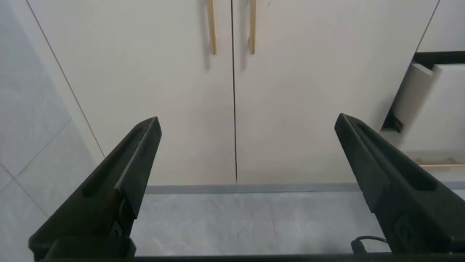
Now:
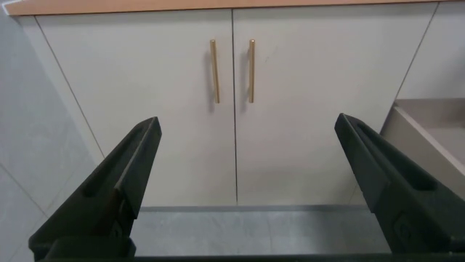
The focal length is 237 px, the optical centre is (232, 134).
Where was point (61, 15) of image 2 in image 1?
out of view
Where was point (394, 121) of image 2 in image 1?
[413, 77]
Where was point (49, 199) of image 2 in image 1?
[23, 165]
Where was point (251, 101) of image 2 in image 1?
[252, 53]
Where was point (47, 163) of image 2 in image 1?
[20, 123]
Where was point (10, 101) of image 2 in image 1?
out of view
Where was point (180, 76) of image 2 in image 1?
[172, 24]
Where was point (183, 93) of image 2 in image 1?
[175, 46]
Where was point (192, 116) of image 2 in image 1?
[186, 74]
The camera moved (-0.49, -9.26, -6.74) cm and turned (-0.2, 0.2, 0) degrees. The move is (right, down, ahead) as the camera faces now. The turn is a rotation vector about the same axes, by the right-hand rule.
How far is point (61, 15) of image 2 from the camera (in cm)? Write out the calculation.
Match in image 1: out of view, so can't triangulate
Depth by eye ≈ 46.4 cm
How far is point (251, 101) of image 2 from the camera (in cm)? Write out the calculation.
Match in image 1: (252, 53)
Lens distortion: small
Corrected for the turn = (252, 53) rotated by (0.2, -0.2, 0) degrees = (251, 52)
Parallax in y = 52 - 101 = -49 px
Pixels from centre = 52 - 134 = -82 px
Depth = (focal length × move down - pixels from centre × move ahead) / parallax = (237 × (-9.26) - (-82) × (-6.74)) / (-49) = (-2194.62 - 552.68) / (-49) = -2747.3 / (-49) = 56.1 cm
